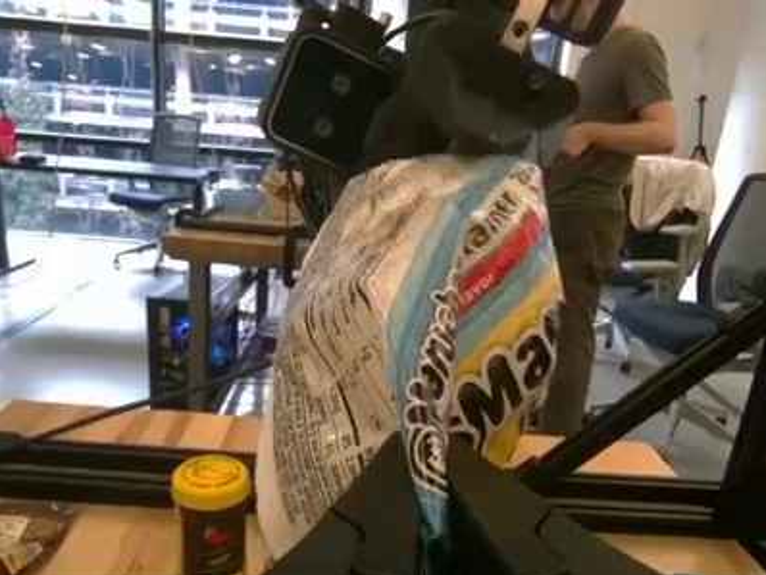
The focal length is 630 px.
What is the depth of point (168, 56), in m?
3.912
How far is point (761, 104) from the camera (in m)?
3.689
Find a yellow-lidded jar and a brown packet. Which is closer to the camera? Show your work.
Yellow-lidded jar: pixel (208, 477), depth: about 40.9 cm
Brown packet: pixel (12, 535), depth: about 48.7 cm
Depths: 40.9 < 48.7
Closer: yellow-lidded jar
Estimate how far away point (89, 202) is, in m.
4.148
